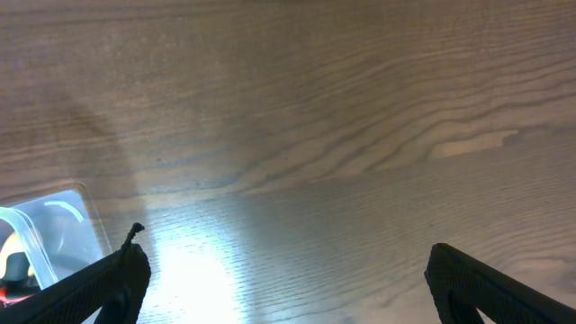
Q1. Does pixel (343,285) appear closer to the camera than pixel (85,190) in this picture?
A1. No

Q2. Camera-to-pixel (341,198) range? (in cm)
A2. 34.0 cm or so.

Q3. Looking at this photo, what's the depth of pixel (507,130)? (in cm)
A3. Close to 35.4 cm.

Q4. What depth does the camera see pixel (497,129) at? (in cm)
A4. I'd say 35.2 cm.

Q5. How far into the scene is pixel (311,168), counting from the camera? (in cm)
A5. Close to 33.0 cm.

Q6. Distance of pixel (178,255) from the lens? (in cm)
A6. Roughly 32.6 cm.

